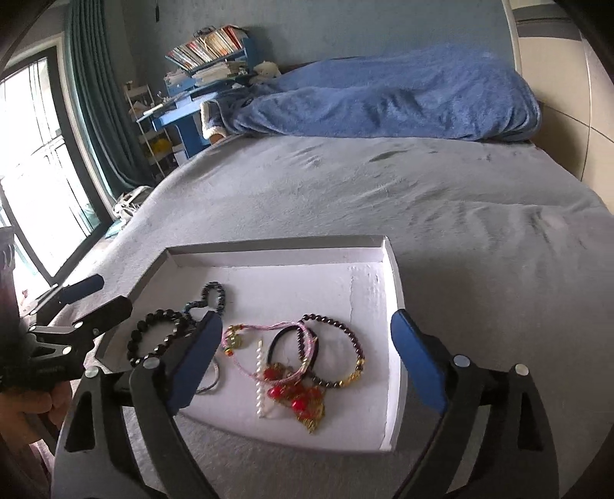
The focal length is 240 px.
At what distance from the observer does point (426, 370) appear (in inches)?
2.88

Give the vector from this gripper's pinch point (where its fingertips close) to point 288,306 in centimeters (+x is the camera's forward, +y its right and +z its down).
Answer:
(9.6, -1.6, 1.6)

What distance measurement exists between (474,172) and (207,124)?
989 millimetres

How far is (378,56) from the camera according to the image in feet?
2.58

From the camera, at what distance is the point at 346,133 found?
75.9cm

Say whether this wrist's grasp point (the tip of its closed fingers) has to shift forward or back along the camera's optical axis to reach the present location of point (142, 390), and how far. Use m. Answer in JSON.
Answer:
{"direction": "back", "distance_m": 0.077}

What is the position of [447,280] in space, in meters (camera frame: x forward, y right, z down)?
(0.210, 0.148, 0.029)

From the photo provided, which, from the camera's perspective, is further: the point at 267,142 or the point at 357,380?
the point at 267,142

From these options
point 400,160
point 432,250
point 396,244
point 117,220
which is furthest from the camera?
point 117,220

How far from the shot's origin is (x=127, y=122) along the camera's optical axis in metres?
1.35

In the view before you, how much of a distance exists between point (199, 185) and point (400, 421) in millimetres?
638

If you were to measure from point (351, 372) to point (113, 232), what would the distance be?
1.93 metres

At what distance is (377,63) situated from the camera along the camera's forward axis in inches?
29.04

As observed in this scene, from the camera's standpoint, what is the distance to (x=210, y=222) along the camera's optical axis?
0.40m

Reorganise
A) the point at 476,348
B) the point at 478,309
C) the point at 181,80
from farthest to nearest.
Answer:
the point at 181,80, the point at 478,309, the point at 476,348

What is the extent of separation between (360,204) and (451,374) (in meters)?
0.31

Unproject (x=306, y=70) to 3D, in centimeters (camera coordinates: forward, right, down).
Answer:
(90.0, 1.3, -88.4)

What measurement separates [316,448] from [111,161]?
6.878 feet

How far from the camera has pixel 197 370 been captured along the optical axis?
0.08 m

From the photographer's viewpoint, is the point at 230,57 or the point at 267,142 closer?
the point at 267,142

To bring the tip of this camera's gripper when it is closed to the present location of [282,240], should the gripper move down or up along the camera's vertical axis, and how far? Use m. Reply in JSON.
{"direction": "up", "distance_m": 0.049}

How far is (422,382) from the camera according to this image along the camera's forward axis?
2.92 inches

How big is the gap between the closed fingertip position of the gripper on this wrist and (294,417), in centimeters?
8.7

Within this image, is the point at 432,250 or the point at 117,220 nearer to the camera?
the point at 432,250

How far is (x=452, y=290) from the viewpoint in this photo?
0.20 metres

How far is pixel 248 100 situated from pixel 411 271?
1.03 m

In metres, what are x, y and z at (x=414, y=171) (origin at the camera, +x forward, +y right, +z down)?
(0.420, 0.222, -0.163)
